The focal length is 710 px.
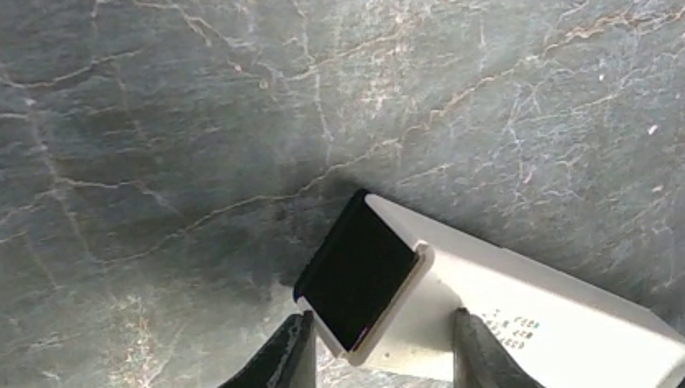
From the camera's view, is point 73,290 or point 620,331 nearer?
point 73,290

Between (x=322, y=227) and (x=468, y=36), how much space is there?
4.8cm

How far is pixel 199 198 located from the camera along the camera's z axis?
0.13 m

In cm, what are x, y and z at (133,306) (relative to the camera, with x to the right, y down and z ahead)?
(-3.9, 2.1, 13.4)

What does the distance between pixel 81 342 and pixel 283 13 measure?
70 mm

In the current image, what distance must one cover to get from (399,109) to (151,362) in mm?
71

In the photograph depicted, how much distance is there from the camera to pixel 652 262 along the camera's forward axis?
9.14 inches

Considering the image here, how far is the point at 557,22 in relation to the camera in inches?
5.93

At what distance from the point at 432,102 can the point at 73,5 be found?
0.231ft

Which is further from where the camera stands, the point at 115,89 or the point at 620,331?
the point at 620,331

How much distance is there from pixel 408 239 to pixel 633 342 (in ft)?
0.32

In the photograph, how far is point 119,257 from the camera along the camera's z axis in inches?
4.97

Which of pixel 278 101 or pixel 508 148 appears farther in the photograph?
pixel 508 148

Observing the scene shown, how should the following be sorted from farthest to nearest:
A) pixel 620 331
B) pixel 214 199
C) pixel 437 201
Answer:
pixel 620 331 → pixel 437 201 → pixel 214 199

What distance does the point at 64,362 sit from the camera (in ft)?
0.43

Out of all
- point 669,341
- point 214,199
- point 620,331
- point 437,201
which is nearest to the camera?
point 214,199

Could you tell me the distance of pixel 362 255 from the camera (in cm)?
14.3

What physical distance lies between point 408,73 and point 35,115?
0.217ft

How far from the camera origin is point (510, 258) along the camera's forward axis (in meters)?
0.17

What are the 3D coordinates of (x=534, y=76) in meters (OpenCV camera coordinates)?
(0.043, -0.026, 0.156)

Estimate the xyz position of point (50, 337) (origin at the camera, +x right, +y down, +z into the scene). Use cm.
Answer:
(-5.2, 2.6, 12.8)

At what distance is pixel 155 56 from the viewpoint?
0.11 m

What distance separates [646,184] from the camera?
8.05 inches
